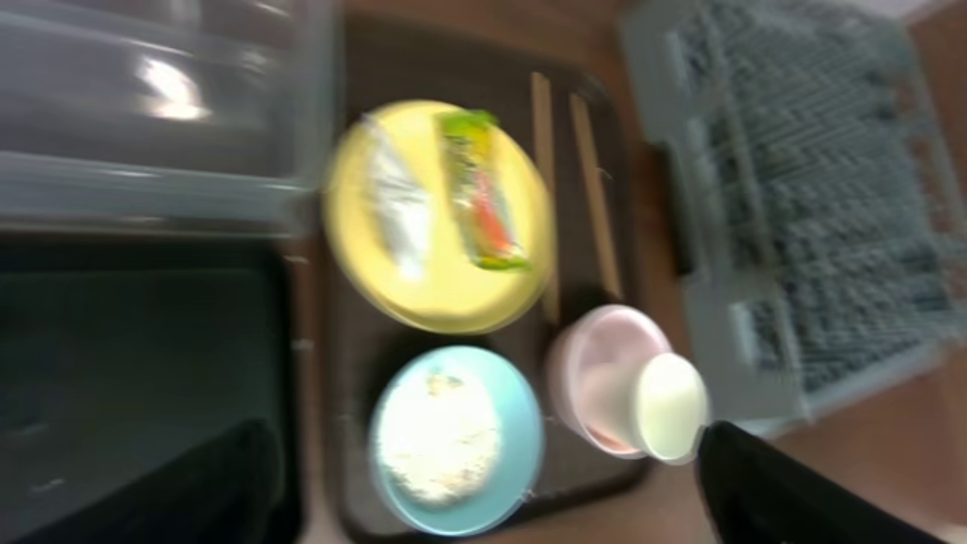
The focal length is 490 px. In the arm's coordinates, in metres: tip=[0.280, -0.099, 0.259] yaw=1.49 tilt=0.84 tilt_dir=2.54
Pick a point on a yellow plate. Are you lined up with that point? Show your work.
Yellow plate: at (464, 301)
Where the gripper would land if it went straight down: (289, 408)
Offset right in the image: about 0.125 m
Offset up in the image: about 0.082 m
Image right, in the arm's axes = (cos(yaw), sin(yaw)) = (cos(1.49), sin(1.49)) = (0.081, 0.997)
Image up, in the arm's axes = (-sin(yaw), cos(yaw)) = (-0.997, 0.081)
Move = offset right * image right + offset up * image up = 0.125 * (0.081, 0.997) + 0.082 * (-0.997, 0.081) = (-0.072, 0.131) m
Goal = tip + move = (0.280, -0.099) + (-0.072, 0.131) = (0.208, 0.032) m
Distance to move = sqrt((-0.072)^2 + 0.131^2) = 0.149 m
Lined up (within 0.02 m)? 0.149 >= 0.02, so no
